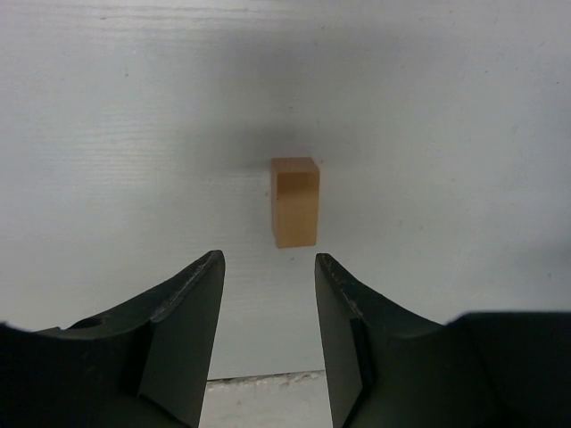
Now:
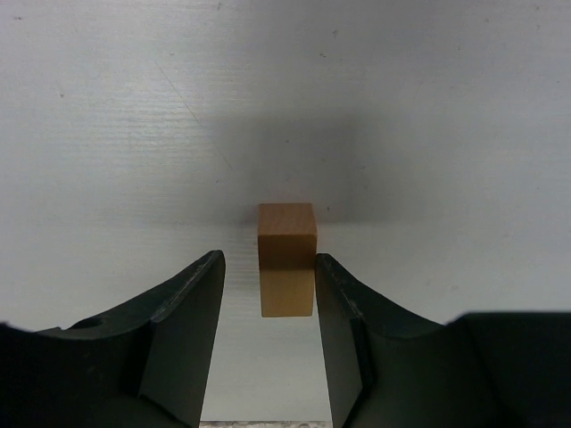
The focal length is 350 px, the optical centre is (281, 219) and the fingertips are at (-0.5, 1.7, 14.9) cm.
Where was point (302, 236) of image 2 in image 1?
[307, 173]
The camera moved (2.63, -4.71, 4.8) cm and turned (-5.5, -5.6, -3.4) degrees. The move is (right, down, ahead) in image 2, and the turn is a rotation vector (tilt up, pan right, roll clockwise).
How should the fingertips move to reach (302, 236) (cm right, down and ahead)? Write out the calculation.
In image 1: (307, 173)
Lens distortion: small
Without the rotation = (307, 173) rotated by (5.5, 5.6, 3.4) degrees = (346, 140)
Parallax in y = 140 - 236 = -96 px
Pixels from centre = 140 - 219 = -79 px
Depth = (focal length * move down - pixels from centre * move ahead) / parallax = (350 * (-4.71) - (-79) * 4.8) / (-96) = (-1648.5 - (-379.2)) / (-96) = -1269.3 / (-96) = 13.2 cm
Right of the camera = (x - centre x) * depth / focal length = (302 - 281) * 13.2 / 350 = 0.8 cm
Down from the camera = (y - centre y) * depth / focal length = (236 - 219) * 13.2 / 350 = 0.6 cm
From the fingertips = (right, down, depth) - fingertips = (0.8, 0.6, 13.2) - (-0.5, 1.7, 14.9) = (1.3, -1.1, -1.7) cm
Would closing now pinch that exact spot? no
